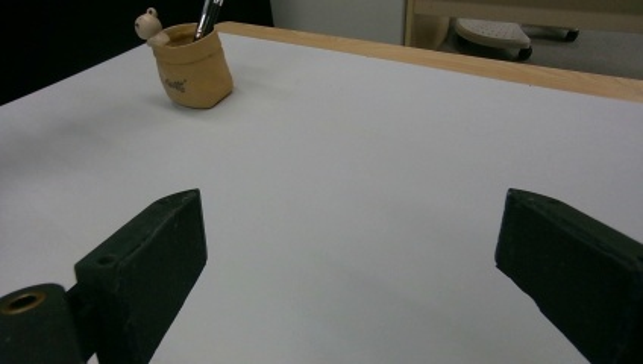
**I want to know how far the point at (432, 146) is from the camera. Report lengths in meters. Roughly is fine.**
around 0.30 m

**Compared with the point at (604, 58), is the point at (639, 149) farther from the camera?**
no

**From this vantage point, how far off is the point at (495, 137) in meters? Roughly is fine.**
around 0.30 m

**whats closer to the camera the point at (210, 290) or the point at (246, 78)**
the point at (210, 290)

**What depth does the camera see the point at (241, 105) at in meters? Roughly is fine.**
around 0.39 m

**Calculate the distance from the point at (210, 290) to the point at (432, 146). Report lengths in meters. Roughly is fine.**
around 0.22 m

